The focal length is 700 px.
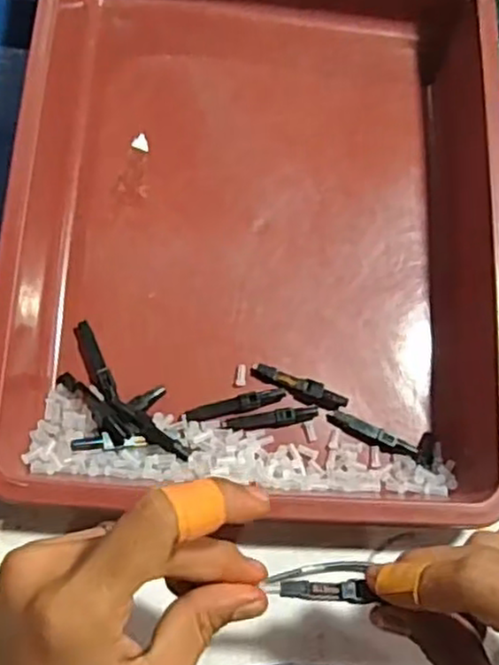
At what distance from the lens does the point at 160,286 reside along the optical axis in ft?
1.356

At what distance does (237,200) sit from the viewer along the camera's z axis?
434 mm

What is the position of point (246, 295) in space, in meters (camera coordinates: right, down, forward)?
(-0.002, -0.022, 0.416)

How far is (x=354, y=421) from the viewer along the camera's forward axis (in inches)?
15.40

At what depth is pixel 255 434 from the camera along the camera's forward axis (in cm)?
38.5

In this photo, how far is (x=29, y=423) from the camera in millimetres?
370

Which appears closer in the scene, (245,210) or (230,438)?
(230,438)

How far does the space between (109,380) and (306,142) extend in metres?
0.195

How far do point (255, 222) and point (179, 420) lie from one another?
13.1 centimetres

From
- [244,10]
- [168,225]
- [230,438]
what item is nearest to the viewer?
[230,438]

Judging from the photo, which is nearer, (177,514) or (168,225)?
(177,514)

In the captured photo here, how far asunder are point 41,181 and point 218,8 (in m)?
0.169

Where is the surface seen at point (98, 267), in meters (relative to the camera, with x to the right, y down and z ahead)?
(-0.088, -0.038, 0.408)

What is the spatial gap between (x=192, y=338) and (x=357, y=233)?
121mm

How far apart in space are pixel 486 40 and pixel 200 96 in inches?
6.86

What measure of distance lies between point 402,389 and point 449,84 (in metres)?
0.198

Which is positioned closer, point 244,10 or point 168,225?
point 168,225

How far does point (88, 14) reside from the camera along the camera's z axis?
454 millimetres

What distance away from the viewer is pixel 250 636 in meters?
0.324

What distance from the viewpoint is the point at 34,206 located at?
0.402 metres

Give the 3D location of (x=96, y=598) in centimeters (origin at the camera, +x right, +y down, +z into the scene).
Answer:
(-4.7, 8.2, 21.3)

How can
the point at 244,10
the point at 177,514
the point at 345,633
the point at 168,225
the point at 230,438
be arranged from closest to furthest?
the point at 177,514
the point at 345,633
the point at 230,438
the point at 168,225
the point at 244,10

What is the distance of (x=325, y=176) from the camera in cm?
44.3
